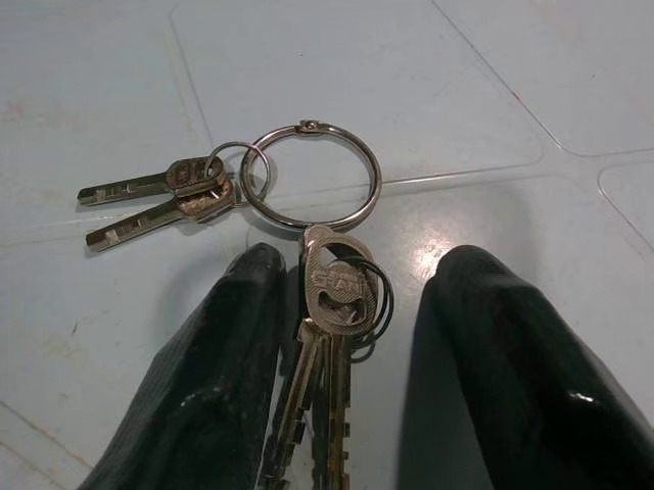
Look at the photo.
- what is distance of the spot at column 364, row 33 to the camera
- ~0.168 m
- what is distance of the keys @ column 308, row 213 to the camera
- ~0.120 m
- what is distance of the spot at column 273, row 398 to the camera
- ~0.090 m
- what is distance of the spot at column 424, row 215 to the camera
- ~0.123 m
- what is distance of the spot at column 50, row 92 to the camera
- ~0.138 m
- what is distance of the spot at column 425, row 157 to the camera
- ~0.135 m
